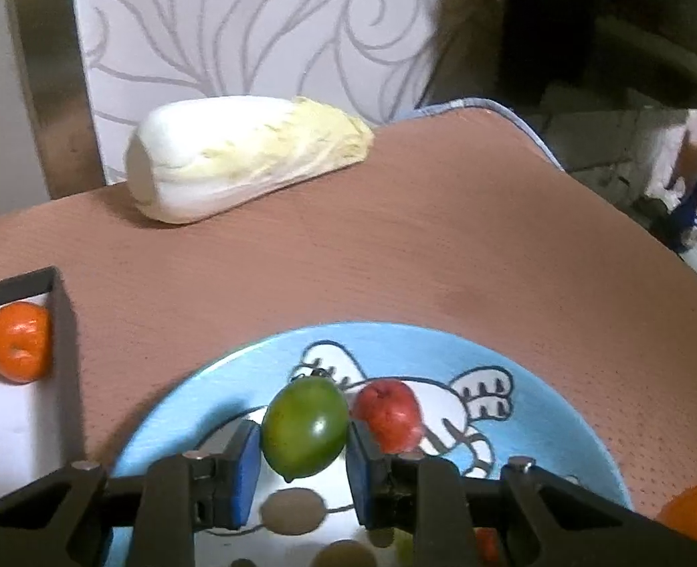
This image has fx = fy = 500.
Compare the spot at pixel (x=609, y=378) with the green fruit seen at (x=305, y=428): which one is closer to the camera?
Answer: The green fruit seen at (x=305, y=428).
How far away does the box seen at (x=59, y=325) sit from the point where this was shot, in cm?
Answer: 20.9 centimeters.
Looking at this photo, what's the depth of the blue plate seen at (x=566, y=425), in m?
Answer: 0.197 meters.
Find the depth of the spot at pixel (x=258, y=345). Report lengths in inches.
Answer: 8.5 inches.
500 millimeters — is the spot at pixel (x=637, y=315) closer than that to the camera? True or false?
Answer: True.
